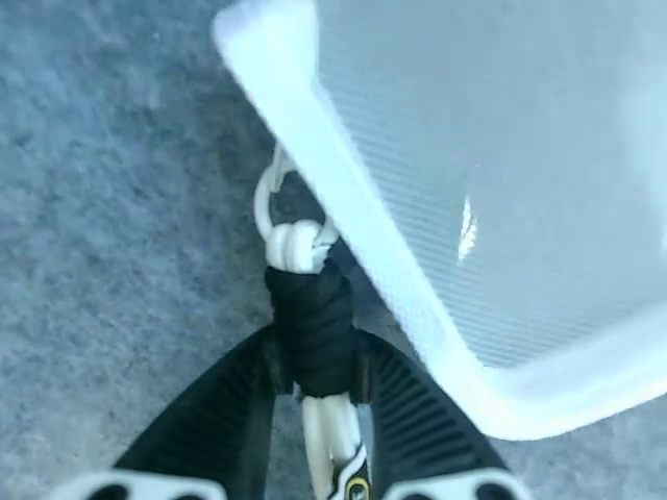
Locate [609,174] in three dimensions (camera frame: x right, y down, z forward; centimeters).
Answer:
(6.5, -1.9, 11.7)

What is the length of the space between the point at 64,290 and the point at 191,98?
0.062 metres

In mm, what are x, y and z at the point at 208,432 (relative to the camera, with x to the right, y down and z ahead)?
(-26, 34, 88)

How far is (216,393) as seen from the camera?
9.8cm

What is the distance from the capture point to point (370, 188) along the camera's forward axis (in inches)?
4.61

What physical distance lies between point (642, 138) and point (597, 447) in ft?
0.294

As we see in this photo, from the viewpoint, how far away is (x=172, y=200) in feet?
0.388

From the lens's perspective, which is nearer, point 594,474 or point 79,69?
point 79,69

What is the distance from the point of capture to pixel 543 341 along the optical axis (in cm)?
13.1

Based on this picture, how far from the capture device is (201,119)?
112 mm

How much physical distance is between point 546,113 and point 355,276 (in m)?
0.063

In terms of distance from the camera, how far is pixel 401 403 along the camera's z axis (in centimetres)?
9.7

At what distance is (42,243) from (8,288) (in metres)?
0.017

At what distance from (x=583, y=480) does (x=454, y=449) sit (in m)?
0.085

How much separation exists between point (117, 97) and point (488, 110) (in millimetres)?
87

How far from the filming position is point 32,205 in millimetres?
118

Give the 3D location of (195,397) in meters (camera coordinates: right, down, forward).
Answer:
(-0.031, 0.030, 0.095)

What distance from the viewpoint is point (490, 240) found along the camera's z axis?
12.2 cm

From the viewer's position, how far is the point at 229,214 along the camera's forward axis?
0.394 feet
